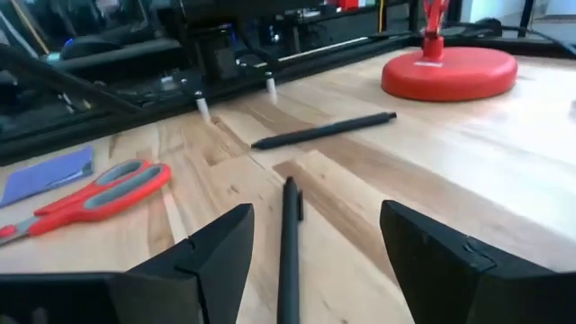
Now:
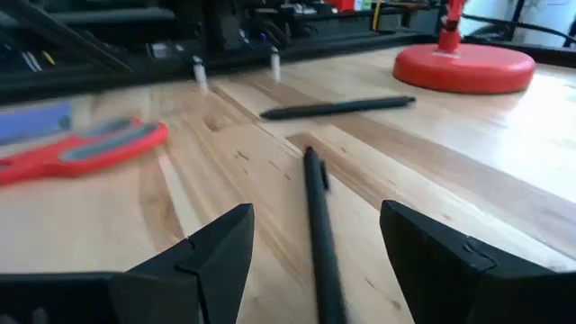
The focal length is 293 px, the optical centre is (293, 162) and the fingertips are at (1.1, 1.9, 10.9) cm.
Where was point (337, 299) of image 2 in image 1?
[294, 321]
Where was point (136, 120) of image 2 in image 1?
[145, 161]
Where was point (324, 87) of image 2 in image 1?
[315, 108]
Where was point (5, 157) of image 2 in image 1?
[42, 207]
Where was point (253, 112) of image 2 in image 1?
[246, 143]
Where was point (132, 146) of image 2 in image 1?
[141, 189]
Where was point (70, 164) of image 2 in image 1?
[91, 211]
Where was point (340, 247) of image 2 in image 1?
[305, 273]
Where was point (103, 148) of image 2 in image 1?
[118, 194]
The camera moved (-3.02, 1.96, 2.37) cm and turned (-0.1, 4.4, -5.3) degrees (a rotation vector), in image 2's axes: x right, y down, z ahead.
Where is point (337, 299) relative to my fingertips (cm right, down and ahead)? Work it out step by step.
In image 1: (294, 321)
Lens distortion: small
With the camera's turn undone = (294, 321) rotated by (0.1, -4.4, 5.3) degrees = (257, 319)
Parallax in x = 257 - 337 = -80 px
Pixels from centre = 257 - 293 = -36 px
Depth = (focal length * move right - pixels from centre * move ahead) / parallax = (293 * (-3.02) - (-36) * 2.37) / (-80) = (-884.86 - (-85.32)) / (-80) = -799.54 / (-80) = 10.0 cm
Right of the camera = (x - centre x) * depth / focal length = (337 - 293) * 10.0 / 293 = 1.5 cm
Down from the camera = (y - centre y) * depth / focal length = (299 - 162) * 10.0 / 293 = 4.7 cm
Offset = (right, down, depth) - fingertips = (1.5, 4.7, 10.0) - (1.1, 1.9, 10.9) = (0.4, 2.8, -0.9) cm
Between the fingers? no
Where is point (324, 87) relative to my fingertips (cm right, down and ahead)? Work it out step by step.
In image 1: (315, 108)
Lens distortion: small
With the camera's turn undone = (315, 108) rotated by (0.1, -4.4, 5.3) degrees = (297, 109)
Parallax in x = 297 - 324 = -27 px
Pixels from centre = 297 - 293 = 4 px
Depth = (focal length * move right - pixels from centre * move ahead) / parallax = (293 * (-3.02) - 4 * 2.37) / (-27) = (-884.86 - 9.48) / (-27) = -894.34 / (-27) = 33.1 cm
Right of the camera = (x - centre x) * depth / focal length = (324 - 293) * 33.1 / 293 = 3.5 cm
Down from the camera = (y - centre y) * depth / focal length = (87 - 162) * 33.1 / 293 = -8.5 cm
Offset = (right, down, depth) - fingertips = (3.5, -8.5, 33.1) - (1.1, 1.9, 10.9) = (2.4, -10.4, 22.2) cm
Between the fingers? no
